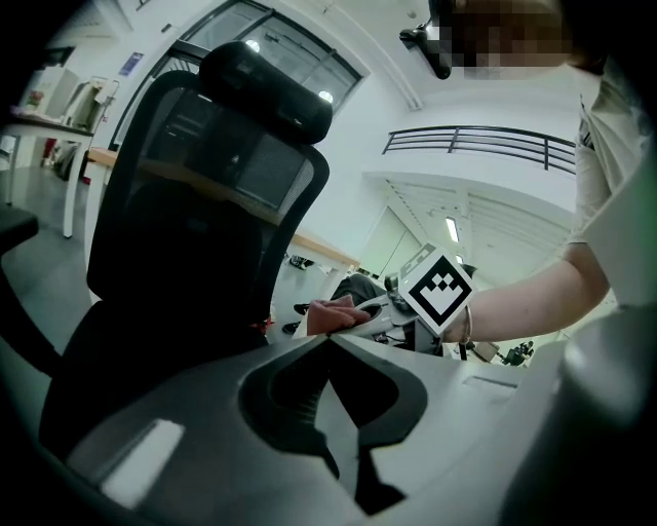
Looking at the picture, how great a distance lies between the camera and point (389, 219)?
4.217 metres

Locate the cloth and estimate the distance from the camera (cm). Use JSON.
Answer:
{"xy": [332, 314], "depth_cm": 19.4}

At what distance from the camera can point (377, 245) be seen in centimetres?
435.5

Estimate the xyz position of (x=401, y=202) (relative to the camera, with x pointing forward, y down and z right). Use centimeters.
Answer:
(395.3, -161.7, 205.0)

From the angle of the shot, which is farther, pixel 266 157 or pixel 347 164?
pixel 347 164

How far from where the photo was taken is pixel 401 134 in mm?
2703

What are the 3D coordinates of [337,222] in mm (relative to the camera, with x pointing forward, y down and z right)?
(3272, -826, 195)

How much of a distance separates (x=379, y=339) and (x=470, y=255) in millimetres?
5891

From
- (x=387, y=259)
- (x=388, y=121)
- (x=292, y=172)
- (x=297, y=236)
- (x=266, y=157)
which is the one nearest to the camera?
(x=266, y=157)

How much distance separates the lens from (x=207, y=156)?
236mm

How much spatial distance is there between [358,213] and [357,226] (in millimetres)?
317

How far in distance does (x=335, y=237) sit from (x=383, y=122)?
2917 millimetres

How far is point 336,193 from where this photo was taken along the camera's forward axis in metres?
2.995

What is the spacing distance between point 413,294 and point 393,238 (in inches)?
195.61

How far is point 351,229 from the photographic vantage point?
139.74 inches

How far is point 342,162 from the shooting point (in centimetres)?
277.1

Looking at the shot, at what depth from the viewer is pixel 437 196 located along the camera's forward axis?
8.811 ft

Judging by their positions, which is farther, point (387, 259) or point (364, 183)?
point (387, 259)
